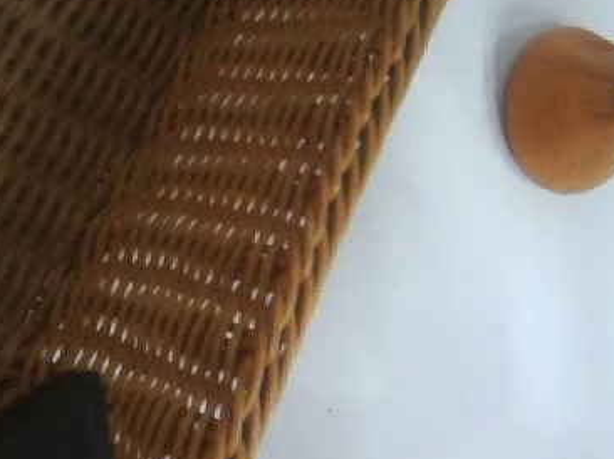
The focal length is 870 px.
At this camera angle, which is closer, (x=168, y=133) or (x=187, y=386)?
(x=187, y=386)

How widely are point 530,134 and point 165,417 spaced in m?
0.26

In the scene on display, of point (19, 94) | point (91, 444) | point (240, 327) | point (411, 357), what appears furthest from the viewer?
point (411, 357)

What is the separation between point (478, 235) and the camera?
0.42m

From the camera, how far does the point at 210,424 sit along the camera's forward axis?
220 mm

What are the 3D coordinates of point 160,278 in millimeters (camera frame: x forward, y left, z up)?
(253, 41, -14)

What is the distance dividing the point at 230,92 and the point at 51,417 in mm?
180

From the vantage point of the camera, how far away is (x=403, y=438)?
393 millimetres

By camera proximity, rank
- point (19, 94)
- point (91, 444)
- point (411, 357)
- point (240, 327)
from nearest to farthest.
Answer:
point (91, 444) → point (240, 327) → point (19, 94) → point (411, 357)

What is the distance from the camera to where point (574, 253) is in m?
0.46

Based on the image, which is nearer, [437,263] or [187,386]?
[187,386]

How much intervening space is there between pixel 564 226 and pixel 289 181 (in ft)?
0.86

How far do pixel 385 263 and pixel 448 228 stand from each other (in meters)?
0.04

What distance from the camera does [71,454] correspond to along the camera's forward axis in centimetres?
10.5

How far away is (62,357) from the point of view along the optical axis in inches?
10.27

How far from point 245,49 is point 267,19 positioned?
12mm

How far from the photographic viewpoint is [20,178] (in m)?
0.26

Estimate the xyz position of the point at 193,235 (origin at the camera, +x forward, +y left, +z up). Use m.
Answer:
(0.253, 0.032, -0.002)

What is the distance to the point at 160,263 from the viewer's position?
0.26m

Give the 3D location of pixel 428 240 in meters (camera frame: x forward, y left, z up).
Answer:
(0.396, -0.056, -0.005)

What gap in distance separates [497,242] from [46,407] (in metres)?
0.34

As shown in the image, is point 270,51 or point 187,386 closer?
point 187,386

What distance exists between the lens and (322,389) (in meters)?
0.36
